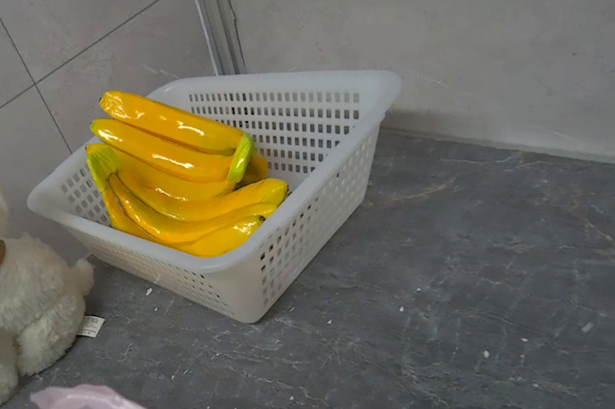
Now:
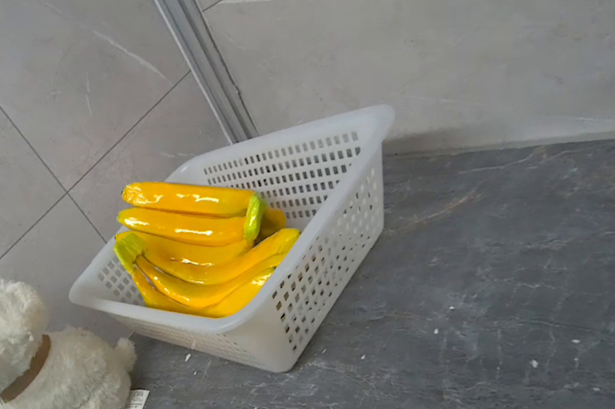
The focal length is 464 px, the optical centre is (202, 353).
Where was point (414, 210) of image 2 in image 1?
[393, 187]
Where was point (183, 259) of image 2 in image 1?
[157, 187]
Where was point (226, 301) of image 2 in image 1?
[203, 241]
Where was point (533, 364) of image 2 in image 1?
[485, 354]
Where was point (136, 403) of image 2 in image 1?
[89, 330]
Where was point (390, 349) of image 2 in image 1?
[356, 318]
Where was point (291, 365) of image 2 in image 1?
[259, 318]
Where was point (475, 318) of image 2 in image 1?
[439, 303]
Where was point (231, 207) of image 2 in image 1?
[216, 143]
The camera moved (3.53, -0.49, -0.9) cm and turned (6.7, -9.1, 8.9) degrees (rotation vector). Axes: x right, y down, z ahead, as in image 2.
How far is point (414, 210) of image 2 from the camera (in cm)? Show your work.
In image 1: (393, 187)
Lens distortion: small, but non-square pixels can throw off triangulation
Depth ~ 47.1 cm
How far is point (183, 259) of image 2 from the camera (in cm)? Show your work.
In image 1: (157, 187)
Lens distortion: small, but non-square pixels can throw off triangulation
Depth ~ 57.2 cm
